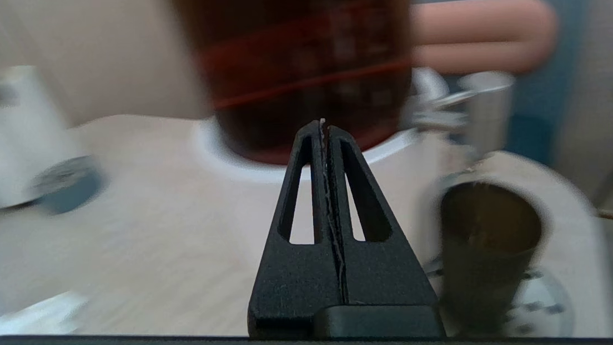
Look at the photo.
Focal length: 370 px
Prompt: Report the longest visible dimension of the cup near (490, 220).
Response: roughly 123 mm

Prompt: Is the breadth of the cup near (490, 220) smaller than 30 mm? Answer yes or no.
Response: no

